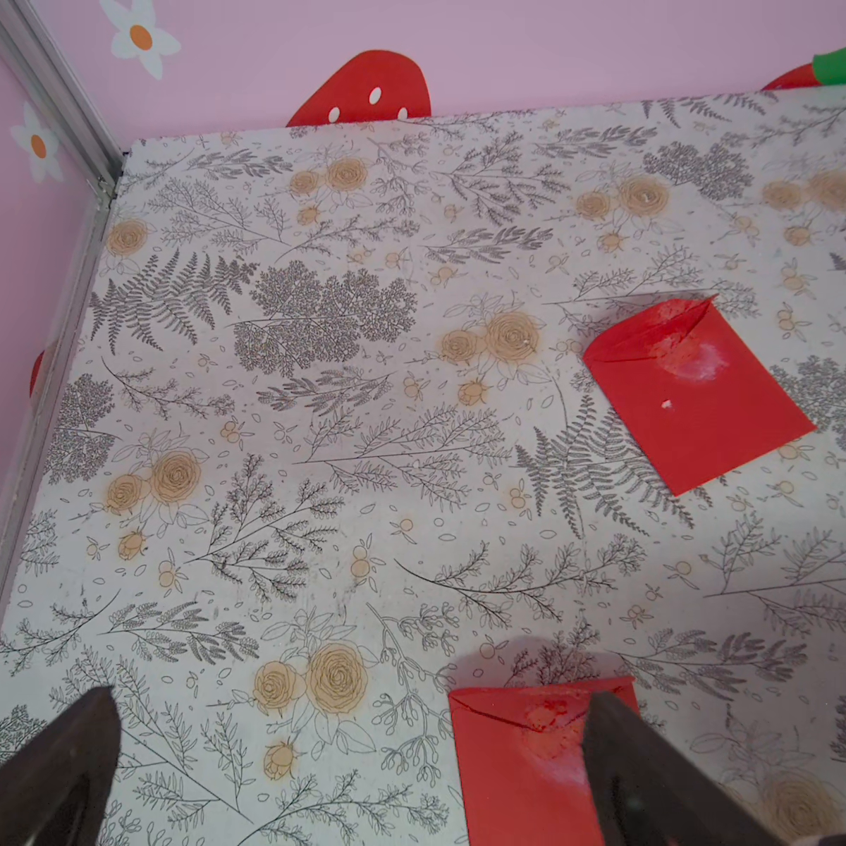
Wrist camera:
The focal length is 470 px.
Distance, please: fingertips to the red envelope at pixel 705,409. About 12.9 in
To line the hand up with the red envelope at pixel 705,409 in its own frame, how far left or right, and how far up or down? Right: 9.1 in; down: 1.5 in
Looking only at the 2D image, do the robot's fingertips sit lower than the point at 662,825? No
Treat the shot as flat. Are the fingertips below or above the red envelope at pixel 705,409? Below
